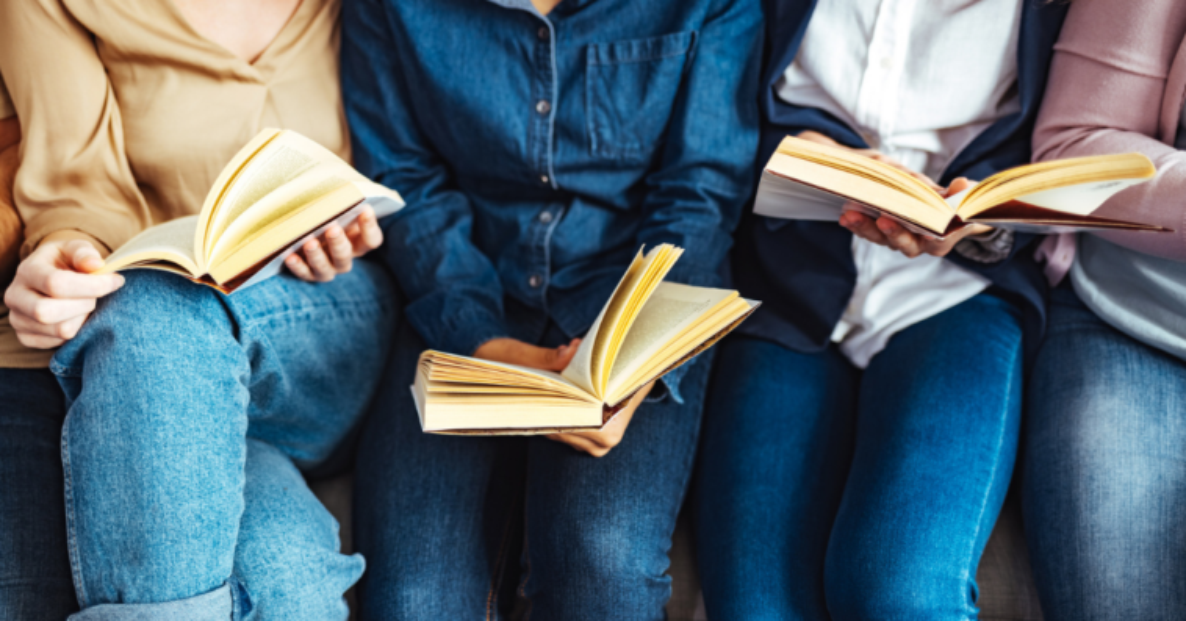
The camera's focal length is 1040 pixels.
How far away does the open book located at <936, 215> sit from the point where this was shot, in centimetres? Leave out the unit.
68.8
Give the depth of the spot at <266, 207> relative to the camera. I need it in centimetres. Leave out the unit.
70.4
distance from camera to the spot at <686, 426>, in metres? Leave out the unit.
0.857
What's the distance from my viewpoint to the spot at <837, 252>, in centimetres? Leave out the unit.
87.6
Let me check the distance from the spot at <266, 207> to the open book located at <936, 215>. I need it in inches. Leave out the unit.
17.7
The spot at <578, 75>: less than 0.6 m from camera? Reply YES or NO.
NO
